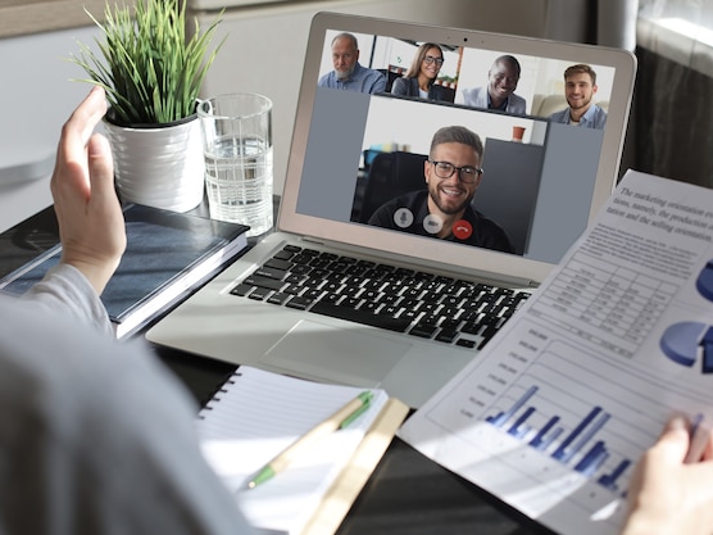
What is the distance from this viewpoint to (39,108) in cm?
221

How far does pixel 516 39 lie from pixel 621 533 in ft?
2.26

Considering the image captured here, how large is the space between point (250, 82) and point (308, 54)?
1189 millimetres

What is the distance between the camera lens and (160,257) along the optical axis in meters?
1.23

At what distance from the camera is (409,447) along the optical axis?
904mm

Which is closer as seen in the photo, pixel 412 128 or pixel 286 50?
pixel 412 128

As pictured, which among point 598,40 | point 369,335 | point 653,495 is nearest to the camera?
point 653,495

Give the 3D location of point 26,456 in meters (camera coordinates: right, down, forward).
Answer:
(-0.10, 0.06, 0.30)

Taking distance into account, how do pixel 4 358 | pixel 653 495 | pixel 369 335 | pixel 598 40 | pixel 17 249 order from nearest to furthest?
pixel 4 358
pixel 653 495
pixel 369 335
pixel 17 249
pixel 598 40

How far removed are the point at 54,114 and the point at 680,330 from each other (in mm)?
1755

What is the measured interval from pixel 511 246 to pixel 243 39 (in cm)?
139

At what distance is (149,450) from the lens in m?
0.31

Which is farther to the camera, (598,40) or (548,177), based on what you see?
(598,40)

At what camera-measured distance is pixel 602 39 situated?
89.4 inches

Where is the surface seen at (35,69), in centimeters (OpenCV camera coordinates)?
(-73, -45, 218)

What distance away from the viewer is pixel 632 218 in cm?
94

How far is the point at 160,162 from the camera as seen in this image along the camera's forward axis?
4.57ft

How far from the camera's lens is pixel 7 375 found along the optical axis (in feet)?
0.98

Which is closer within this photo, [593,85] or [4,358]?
[4,358]

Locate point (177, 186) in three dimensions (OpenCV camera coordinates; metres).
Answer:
(-0.27, -0.12, 1.42)

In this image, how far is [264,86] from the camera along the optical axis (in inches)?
96.6

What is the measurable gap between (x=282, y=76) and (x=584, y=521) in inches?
72.8

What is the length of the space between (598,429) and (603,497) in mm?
66
